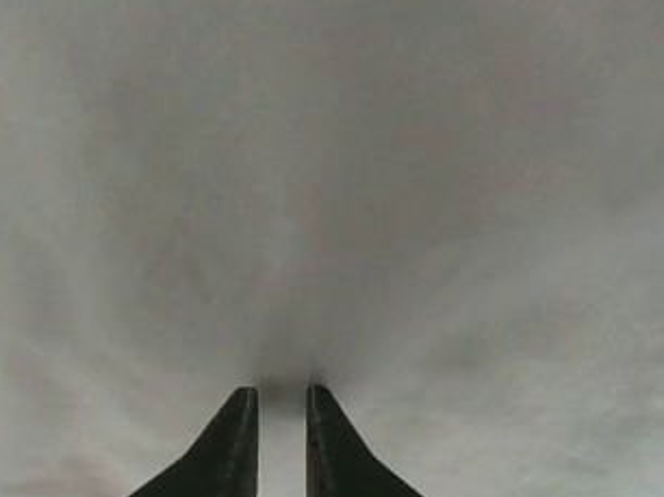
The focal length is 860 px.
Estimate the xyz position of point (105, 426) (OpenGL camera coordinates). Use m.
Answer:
(-0.047, -0.037, -0.174)

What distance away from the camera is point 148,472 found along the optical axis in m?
0.184

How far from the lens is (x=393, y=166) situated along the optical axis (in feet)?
0.403

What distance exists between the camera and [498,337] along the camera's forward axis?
142 millimetres

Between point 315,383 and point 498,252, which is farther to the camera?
point 315,383

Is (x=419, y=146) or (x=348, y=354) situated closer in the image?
(x=419, y=146)

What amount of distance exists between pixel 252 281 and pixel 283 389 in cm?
2.8

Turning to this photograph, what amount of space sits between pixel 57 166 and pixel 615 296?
88 millimetres

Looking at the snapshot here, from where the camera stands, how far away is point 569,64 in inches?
4.30

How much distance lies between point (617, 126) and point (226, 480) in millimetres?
67

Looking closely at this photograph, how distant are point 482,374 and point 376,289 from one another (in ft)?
0.085

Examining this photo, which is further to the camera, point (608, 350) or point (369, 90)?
point (608, 350)

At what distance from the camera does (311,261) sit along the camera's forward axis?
0.137 metres

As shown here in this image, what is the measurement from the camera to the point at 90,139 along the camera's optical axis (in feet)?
0.417

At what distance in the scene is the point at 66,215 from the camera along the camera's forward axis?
0.138m

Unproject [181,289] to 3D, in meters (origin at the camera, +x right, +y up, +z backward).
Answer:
(-0.026, -0.007, -0.145)

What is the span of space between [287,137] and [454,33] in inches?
1.09

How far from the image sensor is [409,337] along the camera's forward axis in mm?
145

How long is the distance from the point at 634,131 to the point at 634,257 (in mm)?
22

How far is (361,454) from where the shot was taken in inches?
4.25

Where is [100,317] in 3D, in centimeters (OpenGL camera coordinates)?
(-4.2, -1.3, -15.3)
